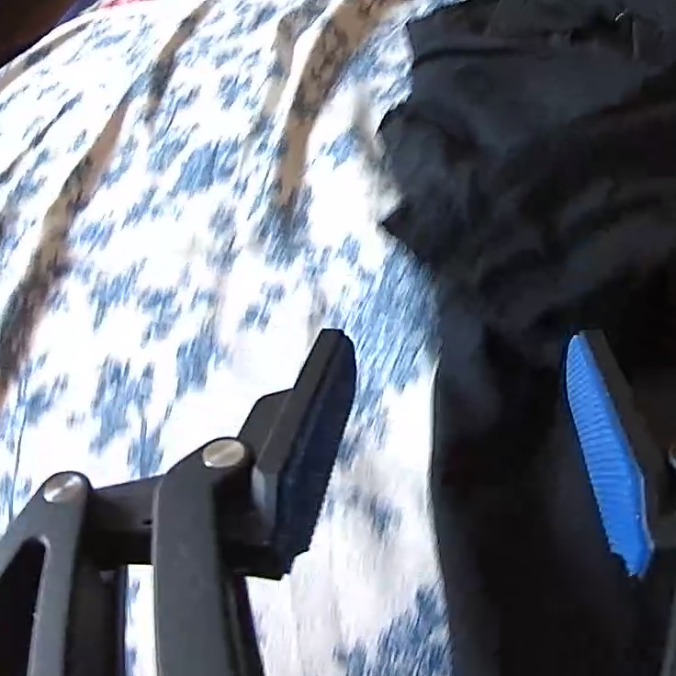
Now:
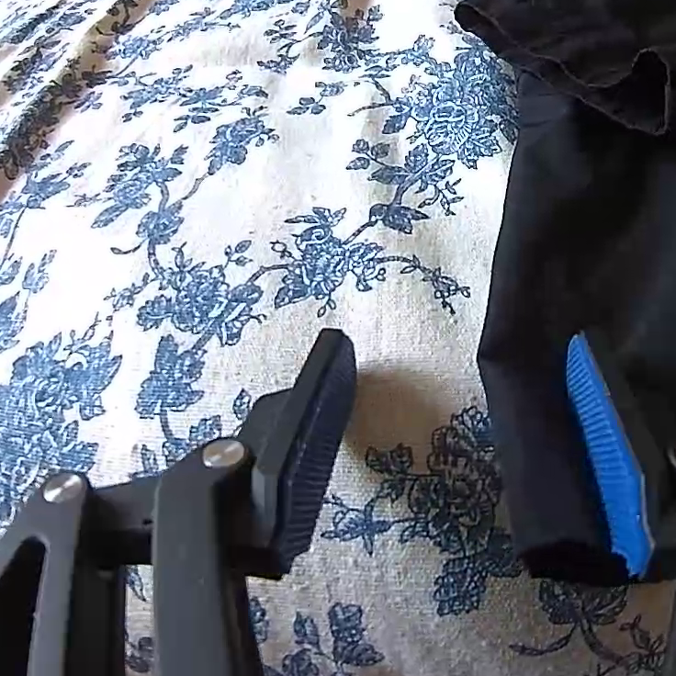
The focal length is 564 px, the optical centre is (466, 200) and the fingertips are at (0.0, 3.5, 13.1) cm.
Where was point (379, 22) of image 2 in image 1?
[312, 207]
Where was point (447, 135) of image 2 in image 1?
[377, 356]
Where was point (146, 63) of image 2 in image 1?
[104, 254]
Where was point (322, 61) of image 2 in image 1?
[263, 258]
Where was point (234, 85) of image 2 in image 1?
[187, 287]
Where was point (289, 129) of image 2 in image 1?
[241, 348]
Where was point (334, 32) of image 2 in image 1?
[273, 222]
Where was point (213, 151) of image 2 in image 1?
[177, 372]
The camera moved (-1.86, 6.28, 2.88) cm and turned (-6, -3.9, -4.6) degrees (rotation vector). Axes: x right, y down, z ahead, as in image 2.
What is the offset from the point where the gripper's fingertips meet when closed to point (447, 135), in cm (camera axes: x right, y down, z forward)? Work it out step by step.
Same point in image 1: (377, 356)
Lens distortion: small
Corrected for the turn = (377, 356) rotated by (6, 3.9, 4.6) degrees = (408, 287)
Parallax in y = 287 - 135 = 152 px
Pixels from centre = 287 - 200 = 87 px
Depth = (focal length * move down - pixels from centre * move ahead) / parallax = (564 * 6.28 - 87 * 2.88) / 152 = (3541.92 - 250.56) / 152 = 3291.36 / 152 = 21.7 cm
Right of the camera = (x - centre x) * depth / focal length = (447 - 466) * 21.7 / 564 = -0.7 cm
Down from the camera = (y - centre y) * depth / focal length = (135 - 200) * 21.7 / 564 = -2.5 cm
Offset = (right, down, depth) - fingertips = (-0.7, -2.5, 21.7) - (0.0, 3.5, 13.1) = (-0.7, -6.0, 8.6) cm
Would closing now pinch that exact spot? no
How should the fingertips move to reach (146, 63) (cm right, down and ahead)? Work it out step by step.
Same point in image 1: (104, 254)
Lens distortion: too large to triangulate
Estimated depth ~ 27.6 cm
Right of the camera ~ -18.1 cm
Down from the camera ~ -7.7 cm
Offset = (right, down, depth) - fingertips = (-18.1, -7.7, 27.6) - (0.0, 3.5, 13.1) = (-18.1, -11.2, 14.5) cm
Would closing now pinch that exact spot? no
